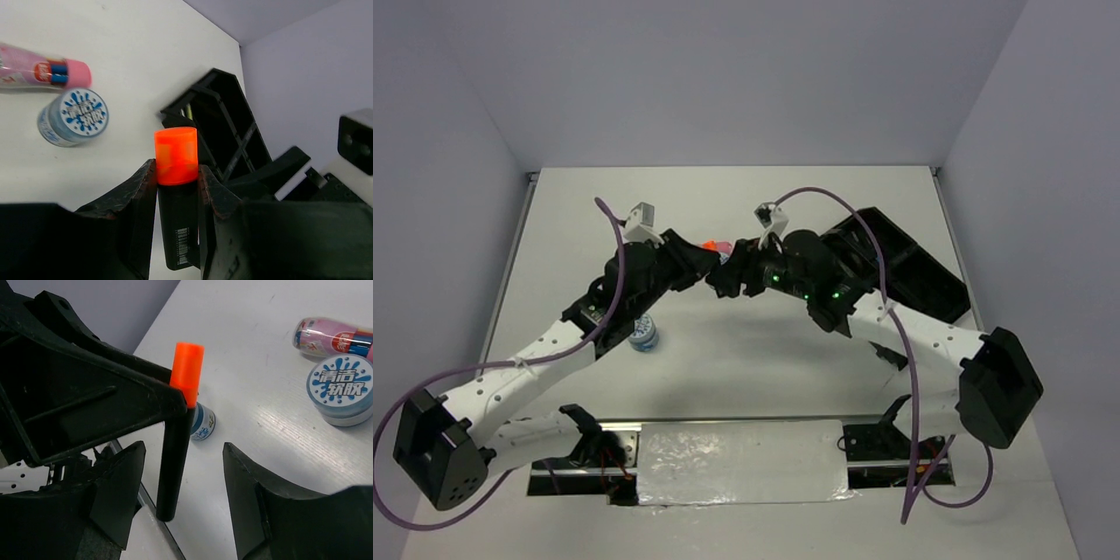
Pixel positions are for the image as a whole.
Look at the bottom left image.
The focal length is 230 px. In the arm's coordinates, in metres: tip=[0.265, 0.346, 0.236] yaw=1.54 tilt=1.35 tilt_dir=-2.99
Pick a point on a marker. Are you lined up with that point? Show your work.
Marker: pixel (177, 455)
Where the gripper would land if it went straight down: (182, 447)
Offset right in the picture ≈ 0.012 m, ignoring height (the point only appears left of the landing spot because of the viewpoint)
Offset up in the picture ≈ -0.011 m
Picture right, in the arm's axes = (cos(yaw), sin(yaw)) = (cos(1.54), sin(1.54)) = (0.031, 1.000)
Picture up, in the arm's axes = (-sin(yaw), cos(yaw)) = (-1.000, 0.031)
Move = offset right · picture right + offset up · picture up = 0.012 · (0.031, 1.000) + (-0.011) · (-1.000, 0.031) = (0.011, 0.012) m
Goal = tip + move = (0.265, 0.346) + (0.011, 0.012) = (0.276, 0.358) m
Length of the move = √(0.011² + 0.012²) = 0.016 m
Lined up (within 0.02 m)? 0.016 < 0.02, so yes
